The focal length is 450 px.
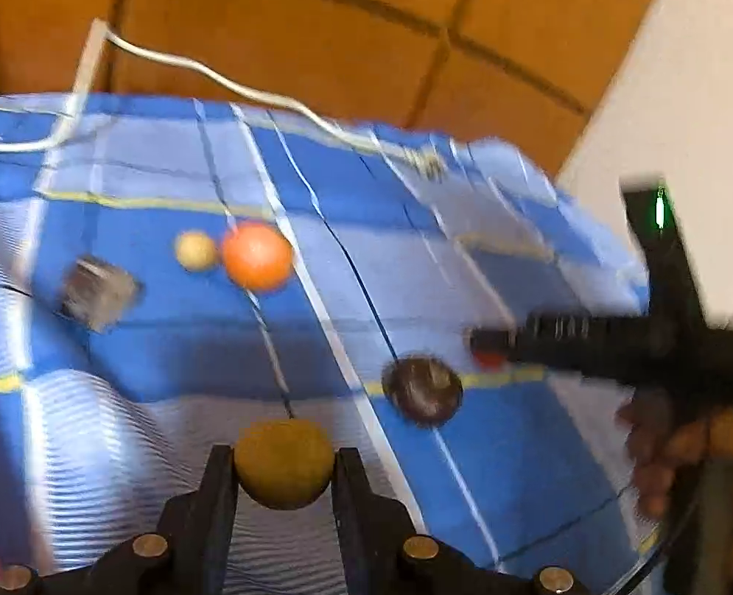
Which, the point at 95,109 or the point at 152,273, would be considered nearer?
the point at 152,273

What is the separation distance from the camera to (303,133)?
45.0 cm

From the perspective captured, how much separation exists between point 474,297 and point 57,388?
303mm

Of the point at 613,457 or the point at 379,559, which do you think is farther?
the point at 613,457

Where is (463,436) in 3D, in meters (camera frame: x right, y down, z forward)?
(0.056, 0.076, 0.242)

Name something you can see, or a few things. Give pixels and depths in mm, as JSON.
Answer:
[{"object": "yellow fruit", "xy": [282, 463], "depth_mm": 109}, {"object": "table", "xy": [138, 386], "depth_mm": 177}]

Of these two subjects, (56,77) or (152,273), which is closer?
(152,273)

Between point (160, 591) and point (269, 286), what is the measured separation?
0.651 ft

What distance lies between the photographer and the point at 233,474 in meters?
0.104

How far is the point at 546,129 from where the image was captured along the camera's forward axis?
2.339 ft

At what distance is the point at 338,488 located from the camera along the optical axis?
0.105 m

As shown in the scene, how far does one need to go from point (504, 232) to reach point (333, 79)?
0.269m

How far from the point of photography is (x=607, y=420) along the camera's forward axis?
32.0 centimetres

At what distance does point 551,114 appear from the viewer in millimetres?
692

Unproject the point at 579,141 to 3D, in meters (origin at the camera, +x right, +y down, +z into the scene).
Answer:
(0.419, -0.303, 0.769)

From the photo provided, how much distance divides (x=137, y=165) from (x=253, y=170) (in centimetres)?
9.6

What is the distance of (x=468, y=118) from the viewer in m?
0.632

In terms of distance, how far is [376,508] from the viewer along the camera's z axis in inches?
3.55
